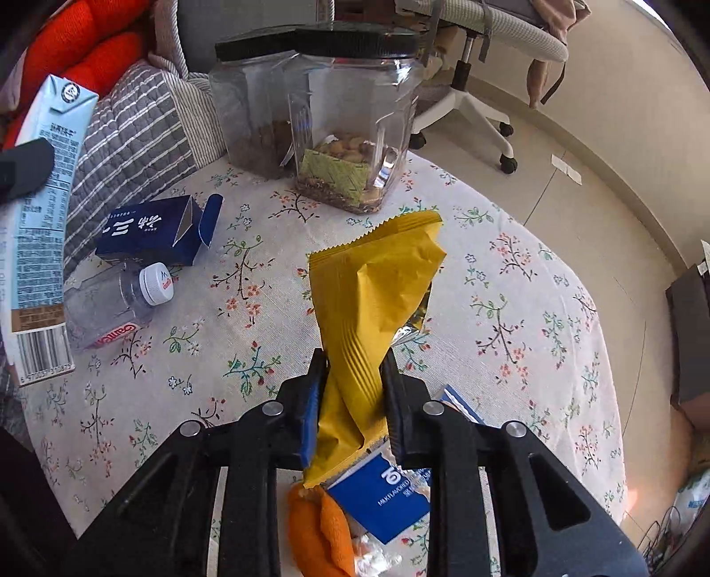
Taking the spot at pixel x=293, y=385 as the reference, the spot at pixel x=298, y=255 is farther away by 131 mm.
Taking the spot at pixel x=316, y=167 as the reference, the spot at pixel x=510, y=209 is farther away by 430 mm.
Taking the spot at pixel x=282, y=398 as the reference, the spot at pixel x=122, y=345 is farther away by 89 mm.
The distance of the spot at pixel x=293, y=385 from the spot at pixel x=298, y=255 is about 147 mm.
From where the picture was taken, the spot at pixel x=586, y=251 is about 624 mm away.
